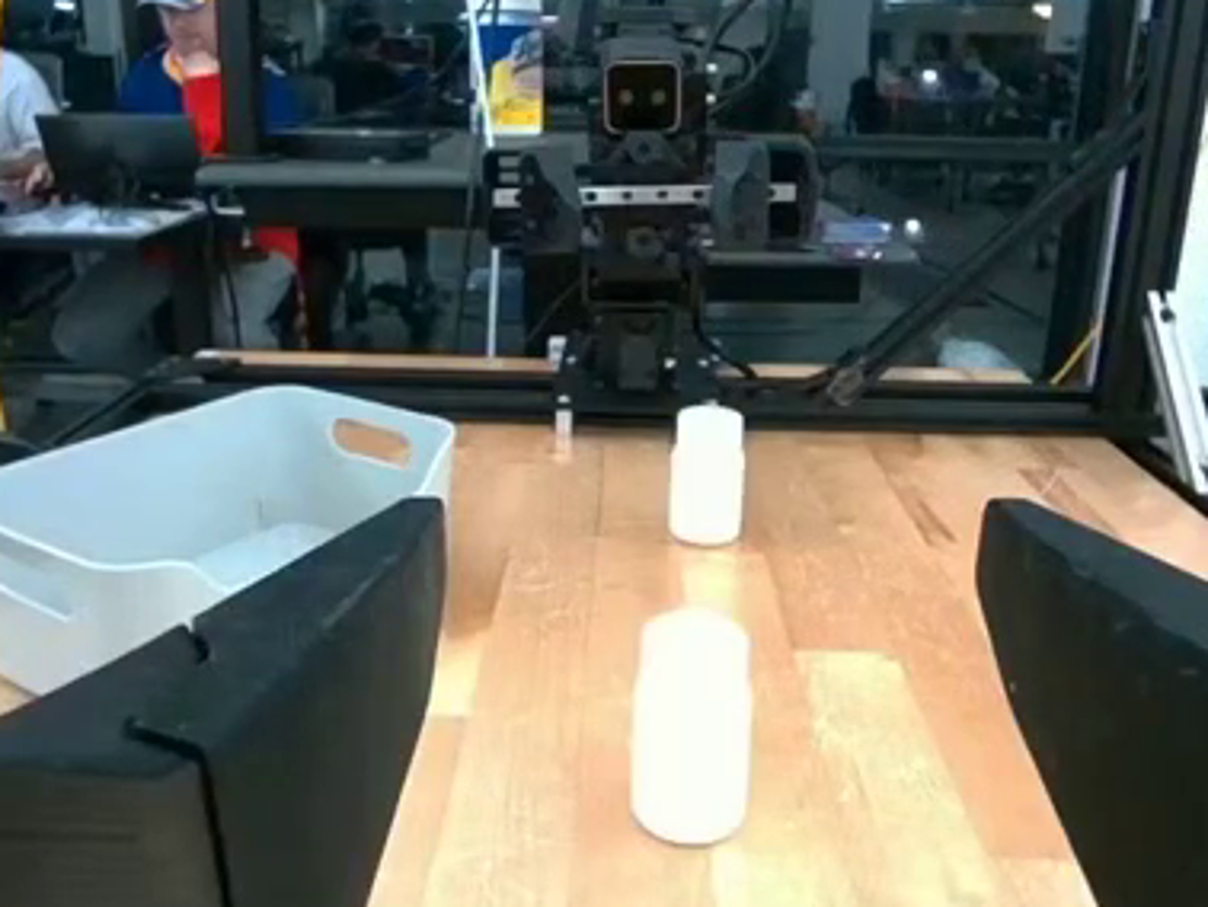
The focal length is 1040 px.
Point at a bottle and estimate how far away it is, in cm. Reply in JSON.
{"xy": [691, 691], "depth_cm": 33.5}
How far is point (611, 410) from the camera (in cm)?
74.8
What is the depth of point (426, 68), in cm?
292.7
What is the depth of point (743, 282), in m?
1.144
